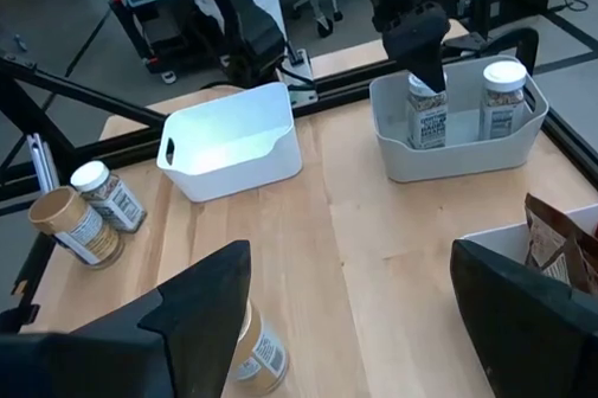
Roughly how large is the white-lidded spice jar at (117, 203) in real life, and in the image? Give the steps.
Physical span ≈ 11.1 cm
Edge pixels: (81, 167), (139, 225)
Span in pixels = √((139 - 81)² + (225 - 167)²) = 82 px
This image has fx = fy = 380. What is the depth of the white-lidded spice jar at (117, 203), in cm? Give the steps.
Depth = focal length × physical span / span in pixels = 380 × 11.1 / 82 = 51.4 cm
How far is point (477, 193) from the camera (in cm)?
46.4
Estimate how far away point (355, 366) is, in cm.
36.1
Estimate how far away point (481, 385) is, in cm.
32.7
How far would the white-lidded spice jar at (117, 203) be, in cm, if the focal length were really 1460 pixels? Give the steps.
Depth = focal length × physical span / span in pixels = 1460 × 11.1 / 82 = 197.6 cm
